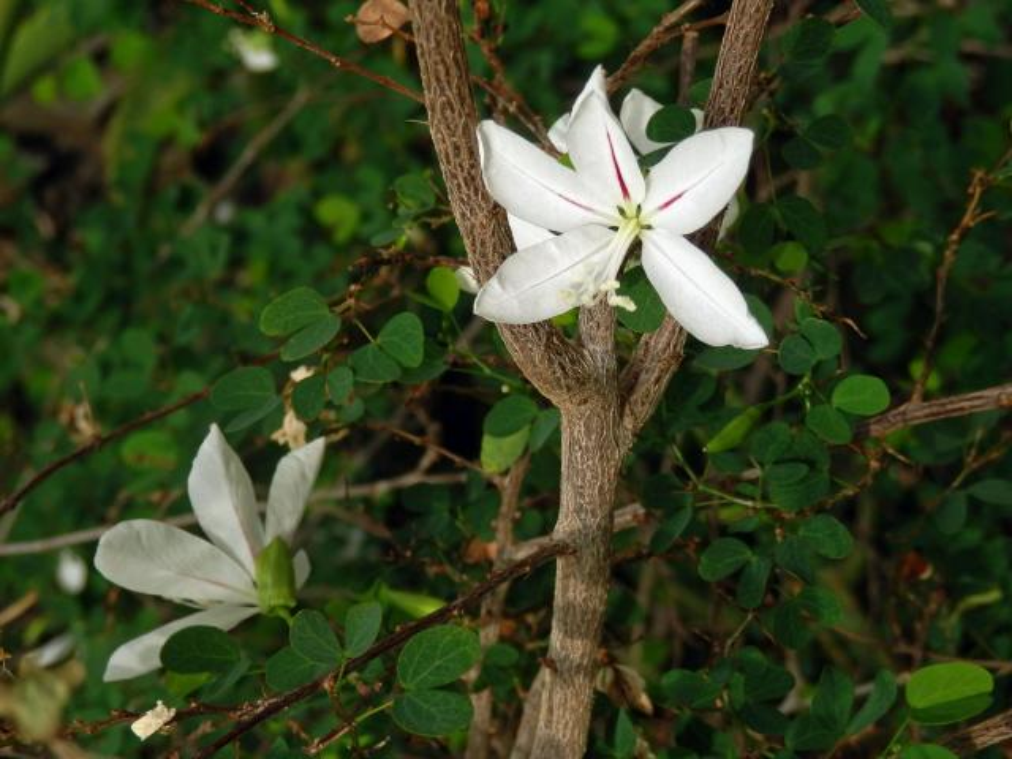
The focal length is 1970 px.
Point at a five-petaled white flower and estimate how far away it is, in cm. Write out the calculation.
Position in the image: (611, 222)
Endpoints: (490, 190), (743, 298)
Size in the image = √((743 − 490)² + (298 − 190)²) = 275 px
True size ≈ 5.2 cm
Depth = focal length × true size / size in the image = 1970 × 5.2 / 275 = 37.3 cm
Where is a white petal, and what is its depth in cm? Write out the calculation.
Position in the image: (171, 565)
Endpoints: (98, 543), (255, 589)
Size in the image = √((255 − 98)² + (589 − 543)²) = 164 px
True size ≈ 3.6 cm
Depth = focal length × true size / size in the image = 1970 × 3.6 / 164 = 43.2 cm
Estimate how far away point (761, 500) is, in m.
0.45
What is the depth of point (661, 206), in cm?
37.5
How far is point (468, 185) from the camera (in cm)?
36.6
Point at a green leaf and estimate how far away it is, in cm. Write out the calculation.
Position in the image: (949, 691)
Endpoints: (906, 701), (993, 683)
Size in the image = √((993 − 906)² + (701 − 683)²) = 89 px
True size ≈ 1.9 cm
Depth = focal length × true size / size in the image = 1970 × 1.9 / 89 = 42.1 cm
